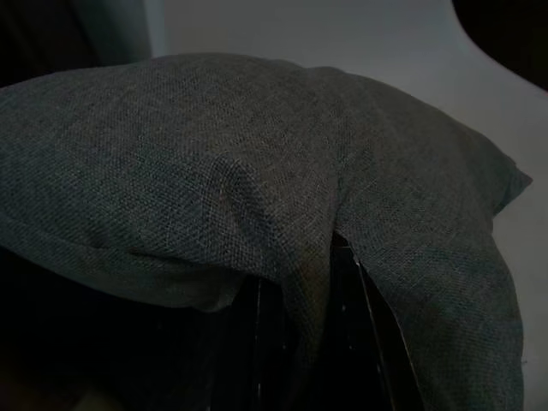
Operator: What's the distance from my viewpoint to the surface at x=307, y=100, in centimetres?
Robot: Around 11.6 cm
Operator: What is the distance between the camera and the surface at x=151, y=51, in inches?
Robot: Around 11.0 in
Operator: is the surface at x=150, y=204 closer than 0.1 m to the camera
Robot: Yep
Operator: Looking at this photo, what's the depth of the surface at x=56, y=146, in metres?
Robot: Around 0.090 m
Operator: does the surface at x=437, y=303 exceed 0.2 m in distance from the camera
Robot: Nope
